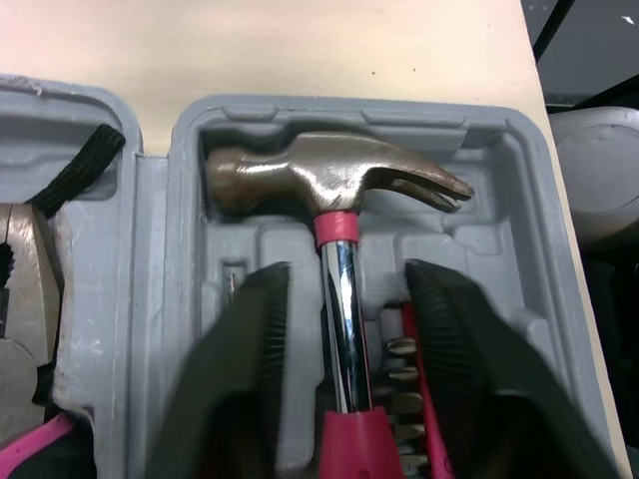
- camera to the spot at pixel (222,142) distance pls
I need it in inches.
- It's roughly 4.8 in from the lens.
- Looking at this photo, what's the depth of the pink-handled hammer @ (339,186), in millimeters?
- Depth: 112 mm.
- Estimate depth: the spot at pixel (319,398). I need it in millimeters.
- About 108 mm.
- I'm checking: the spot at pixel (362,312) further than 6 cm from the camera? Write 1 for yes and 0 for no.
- 1
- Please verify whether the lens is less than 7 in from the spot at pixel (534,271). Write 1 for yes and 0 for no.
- 1
